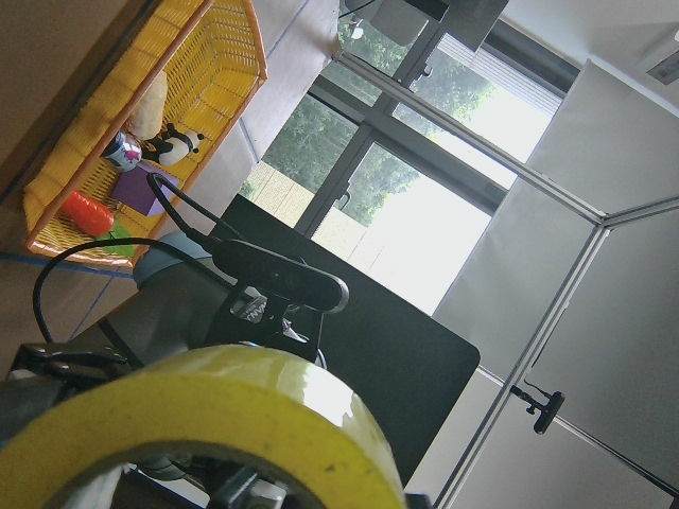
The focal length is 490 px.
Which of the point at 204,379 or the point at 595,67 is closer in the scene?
the point at 204,379

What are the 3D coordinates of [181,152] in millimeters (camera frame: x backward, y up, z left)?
(-750, 160, 240)

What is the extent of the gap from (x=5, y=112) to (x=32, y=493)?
477 mm

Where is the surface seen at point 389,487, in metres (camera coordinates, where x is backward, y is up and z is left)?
(-0.115, -0.054, -0.012)

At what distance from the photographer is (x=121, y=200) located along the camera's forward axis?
28.39 inches

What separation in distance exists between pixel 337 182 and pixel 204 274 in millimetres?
2420

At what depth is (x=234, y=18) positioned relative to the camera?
2.209ft

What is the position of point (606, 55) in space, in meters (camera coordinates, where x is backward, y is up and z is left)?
(-2.553, 1.049, -1.383)

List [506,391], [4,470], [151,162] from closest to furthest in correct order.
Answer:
1. [4,470]
2. [151,162]
3. [506,391]

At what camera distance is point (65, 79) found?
51.7 centimetres

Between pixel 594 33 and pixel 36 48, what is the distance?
2.703 meters

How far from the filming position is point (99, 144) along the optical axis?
20.85 inches

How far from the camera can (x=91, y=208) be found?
0.637 metres

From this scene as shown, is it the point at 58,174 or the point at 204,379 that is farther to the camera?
the point at 58,174

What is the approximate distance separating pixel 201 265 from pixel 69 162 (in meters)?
0.231

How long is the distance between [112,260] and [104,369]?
457 millimetres

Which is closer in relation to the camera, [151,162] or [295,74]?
[151,162]

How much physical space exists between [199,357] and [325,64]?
1.407 m

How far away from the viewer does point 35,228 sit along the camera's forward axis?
51.7cm

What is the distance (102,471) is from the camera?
117 millimetres

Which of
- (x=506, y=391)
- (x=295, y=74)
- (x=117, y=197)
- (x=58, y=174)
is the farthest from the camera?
(x=506, y=391)

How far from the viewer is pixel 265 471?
0.383ft

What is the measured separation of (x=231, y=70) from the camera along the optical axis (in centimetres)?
81.3
